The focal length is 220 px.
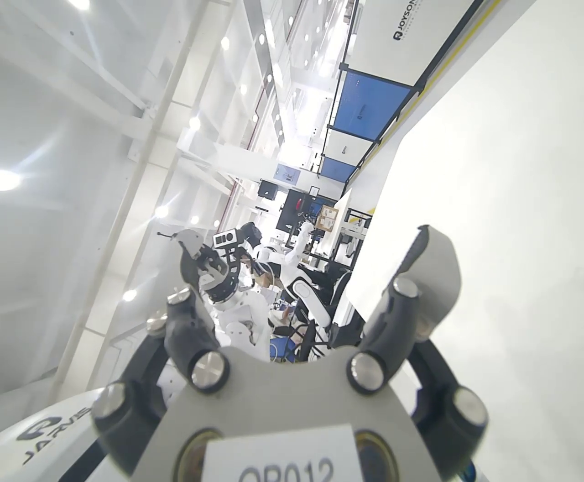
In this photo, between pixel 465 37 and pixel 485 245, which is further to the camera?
pixel 465 37

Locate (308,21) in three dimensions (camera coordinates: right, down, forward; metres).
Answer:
(0.353, -5.837, 5.803)

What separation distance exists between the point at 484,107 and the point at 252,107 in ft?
23.782

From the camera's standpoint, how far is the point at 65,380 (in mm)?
4707

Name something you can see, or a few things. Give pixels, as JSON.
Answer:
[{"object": "zip tie", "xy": [163, 235]}]

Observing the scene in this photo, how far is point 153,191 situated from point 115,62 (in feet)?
7.844

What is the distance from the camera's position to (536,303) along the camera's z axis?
17.6 cm

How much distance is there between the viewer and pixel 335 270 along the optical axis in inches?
108.36

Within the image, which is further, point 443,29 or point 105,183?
point 105,183

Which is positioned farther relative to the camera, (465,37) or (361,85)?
(361,85)

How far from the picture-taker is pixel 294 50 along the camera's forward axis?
19.344 ft

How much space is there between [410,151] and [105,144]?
5385mm

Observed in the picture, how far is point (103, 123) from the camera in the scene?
3762mm

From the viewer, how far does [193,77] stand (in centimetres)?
477.5

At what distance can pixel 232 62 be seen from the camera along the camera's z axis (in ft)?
17.970

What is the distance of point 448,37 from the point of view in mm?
2046

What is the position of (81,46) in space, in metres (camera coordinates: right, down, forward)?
(-3.358, -2.830, 3.144)

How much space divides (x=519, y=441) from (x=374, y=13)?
9.813 feet
